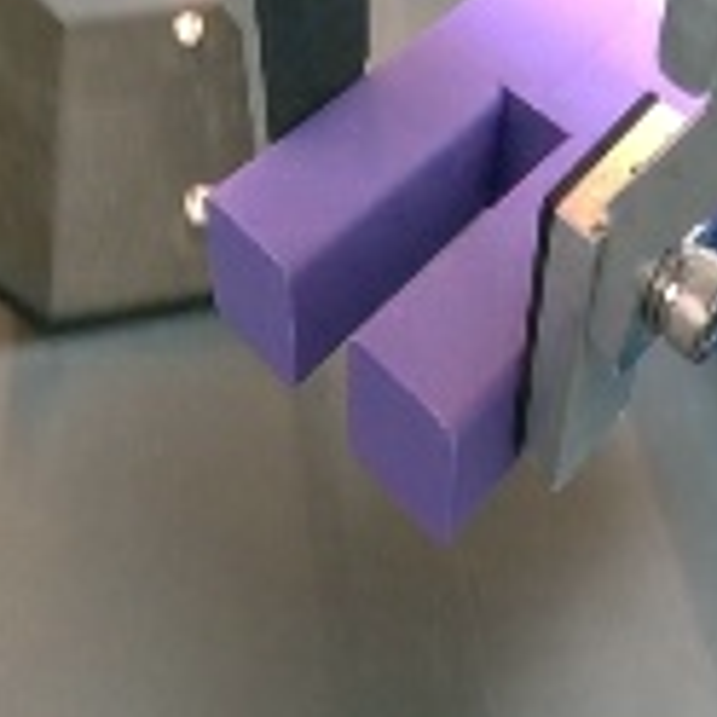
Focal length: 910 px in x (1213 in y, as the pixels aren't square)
> Camera distance of pixel [106, 320]?
26.3cm
> Camera distance of pixel [147, 650]?
20.9cm
> Camera distance of pixel [465, 702]?
20.0cm
> Camera distance of pixel [303, 228]?
14.6cm
> Camera distance of pixel [286, 378]?
15.6cm
